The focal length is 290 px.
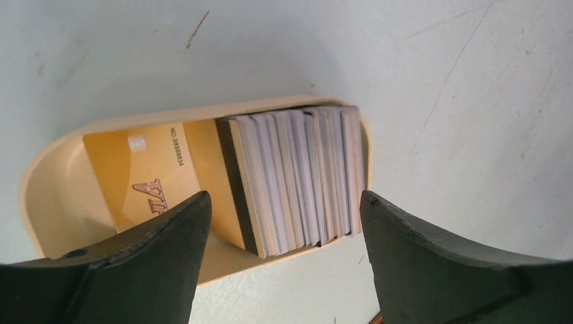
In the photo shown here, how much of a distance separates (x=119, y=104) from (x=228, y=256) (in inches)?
4.47

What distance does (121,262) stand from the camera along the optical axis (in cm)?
7.0

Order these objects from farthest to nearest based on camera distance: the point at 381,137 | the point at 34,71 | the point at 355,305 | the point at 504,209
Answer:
the point at 504,209, the point at 355,305, the point at 381,137, the point at 34,71

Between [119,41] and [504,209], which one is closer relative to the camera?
[119,41]

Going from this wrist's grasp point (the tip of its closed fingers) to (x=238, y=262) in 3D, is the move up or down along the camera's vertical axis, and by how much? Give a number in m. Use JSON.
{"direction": "down", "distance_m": 0.045}

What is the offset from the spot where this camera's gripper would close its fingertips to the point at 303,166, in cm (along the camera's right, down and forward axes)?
(1.0, -1.6, 1.4)

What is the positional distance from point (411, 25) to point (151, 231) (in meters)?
0.237

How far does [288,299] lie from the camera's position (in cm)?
26.0

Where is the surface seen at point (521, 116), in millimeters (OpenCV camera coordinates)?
(256, -51, 315)

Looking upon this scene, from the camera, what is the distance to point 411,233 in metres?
0.089

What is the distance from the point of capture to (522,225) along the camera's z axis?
0.380 meters

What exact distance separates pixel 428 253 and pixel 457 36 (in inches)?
9.61

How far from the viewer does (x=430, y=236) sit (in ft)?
0.282

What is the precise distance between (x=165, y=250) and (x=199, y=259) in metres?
0.039

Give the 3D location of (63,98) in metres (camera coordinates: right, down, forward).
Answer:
(-0.123, -0.035, 0.158)

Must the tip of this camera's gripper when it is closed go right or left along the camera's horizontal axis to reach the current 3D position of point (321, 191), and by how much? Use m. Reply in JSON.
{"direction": "right", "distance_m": 0.021}

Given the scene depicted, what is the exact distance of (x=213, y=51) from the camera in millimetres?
180

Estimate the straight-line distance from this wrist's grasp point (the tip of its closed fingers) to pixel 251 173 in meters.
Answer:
0.022

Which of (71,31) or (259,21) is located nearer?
(71,31)

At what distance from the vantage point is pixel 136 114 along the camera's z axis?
0.173 metres

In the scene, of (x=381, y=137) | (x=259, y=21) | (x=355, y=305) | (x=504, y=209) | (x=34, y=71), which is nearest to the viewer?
(x=34, y=71)

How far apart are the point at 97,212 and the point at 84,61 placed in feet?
0.292

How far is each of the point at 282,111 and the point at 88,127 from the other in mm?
110

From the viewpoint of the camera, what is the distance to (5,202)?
0.161 m

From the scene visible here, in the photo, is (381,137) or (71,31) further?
(381,137)

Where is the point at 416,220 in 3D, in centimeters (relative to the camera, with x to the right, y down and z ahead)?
(4.6, 2.0, 10.2)

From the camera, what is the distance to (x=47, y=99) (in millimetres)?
155
